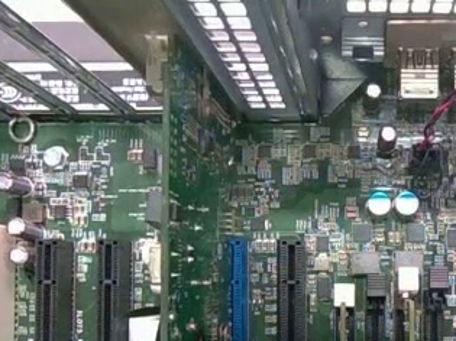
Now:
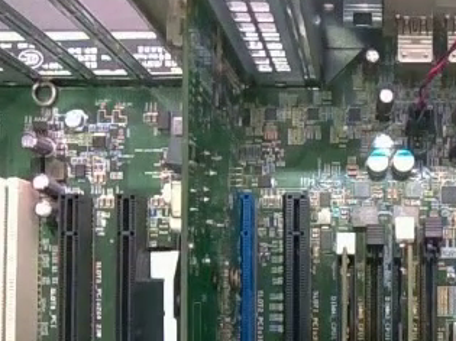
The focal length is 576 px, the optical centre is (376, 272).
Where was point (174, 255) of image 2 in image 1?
[154, 322]
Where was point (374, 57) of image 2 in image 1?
[375, 91]
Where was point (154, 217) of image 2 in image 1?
[139, 262]
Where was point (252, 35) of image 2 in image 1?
[242, 74]
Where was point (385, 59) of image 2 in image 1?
[387, 93]
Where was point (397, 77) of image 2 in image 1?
[400, 112]
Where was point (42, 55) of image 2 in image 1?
[19, 89]
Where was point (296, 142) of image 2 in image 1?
[291, 181]
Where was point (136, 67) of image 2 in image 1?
[119, 102]
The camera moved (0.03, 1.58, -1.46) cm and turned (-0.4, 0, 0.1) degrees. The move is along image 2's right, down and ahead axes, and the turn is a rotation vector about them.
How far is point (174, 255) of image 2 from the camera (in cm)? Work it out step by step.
Match in image 1: (154, 322)
Lens distortion: small
With the camera's turn undone = (154, 322) rotated by (0.4, 0, -0.1) degrees = (154, 318)
Shift in y = 318 - 255 = 63 px
Pixels from centre = 318 - 272 = 46 px
Depth = (focal length * move down - pixels from centre * move ahead) / shift = (576 * 1.58 - 46 * (-1.46)) / 63 = (910.08 - (-67.16)) / 63 = 977.24 / 63 = 15.5 cm
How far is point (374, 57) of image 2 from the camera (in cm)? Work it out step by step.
Match in image 1: (375, 91)
Lens distortion: small
With the camera's turn undone = (375, 91) rotated by (0.4, 0, -0.1) degrees = (375, 87)
Shift in y = 87 - 57 = 30 px
Pixels from centre = 87 - 272 = -185 px
Depth = (focal length * move down - pixels from centre * move ahead) / shift = (576 * 1.58 - (-185) * (-1.46)) / 30 = (910.08 - 270.1) / 30 = 639.98 / 30 = 21.3 cm
